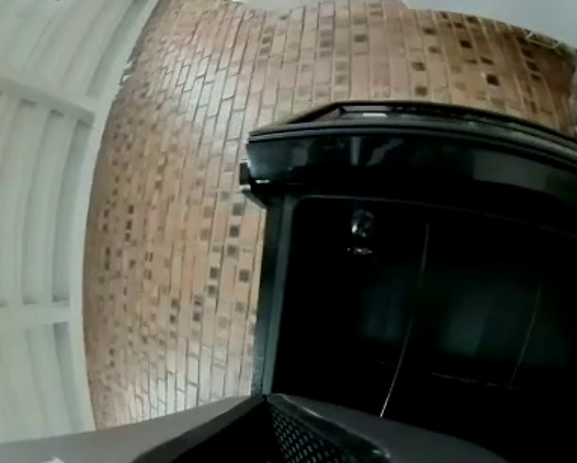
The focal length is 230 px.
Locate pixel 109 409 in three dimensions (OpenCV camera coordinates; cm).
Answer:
(-111.7, 104.8, 87.7)

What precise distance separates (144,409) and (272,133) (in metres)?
1.313

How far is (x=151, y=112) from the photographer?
101.3 cm

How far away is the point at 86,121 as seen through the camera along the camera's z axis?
1.378 m

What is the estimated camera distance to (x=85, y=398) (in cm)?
99.0

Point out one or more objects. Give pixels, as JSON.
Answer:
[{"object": "fridge", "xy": [491, 310]}]

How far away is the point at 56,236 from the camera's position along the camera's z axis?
1.235 metres

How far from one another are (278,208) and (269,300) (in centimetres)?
10.4

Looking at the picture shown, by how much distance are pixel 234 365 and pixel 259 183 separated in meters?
0.667

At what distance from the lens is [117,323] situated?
90.3cm

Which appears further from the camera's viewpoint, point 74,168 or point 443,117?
point 74,168

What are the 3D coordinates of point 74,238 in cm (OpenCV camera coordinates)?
(-141.5, -3.2, 117.1)

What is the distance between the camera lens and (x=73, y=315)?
1.104 metres

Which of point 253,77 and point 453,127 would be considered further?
point 253,77

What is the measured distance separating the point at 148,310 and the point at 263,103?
93.4 cm

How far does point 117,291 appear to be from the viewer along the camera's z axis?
92.7 cm

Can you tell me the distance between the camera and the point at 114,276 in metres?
0.947

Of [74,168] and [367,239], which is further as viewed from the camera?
[74,168]
